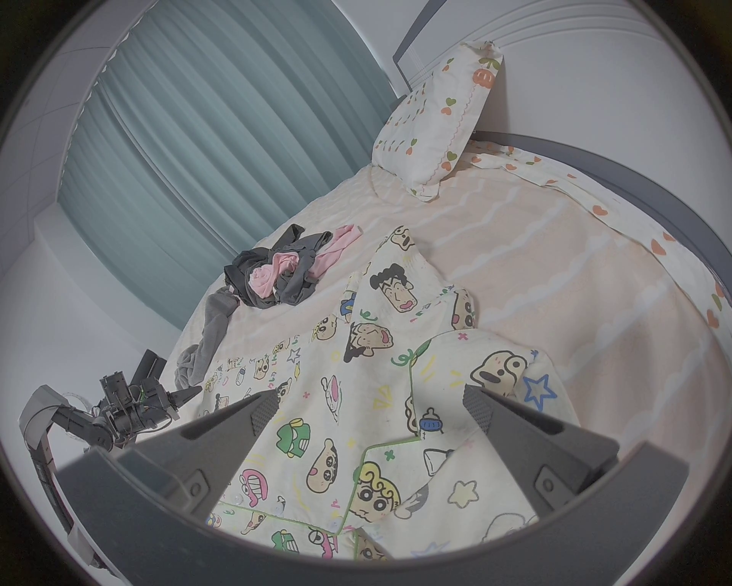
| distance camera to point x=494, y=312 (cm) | 17.0 |
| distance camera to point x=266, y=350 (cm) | 32.2 |
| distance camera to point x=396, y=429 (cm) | 14.3 |
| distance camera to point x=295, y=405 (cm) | 21.3 |
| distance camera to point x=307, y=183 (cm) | 123.7 |
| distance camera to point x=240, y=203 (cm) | 123.3 |
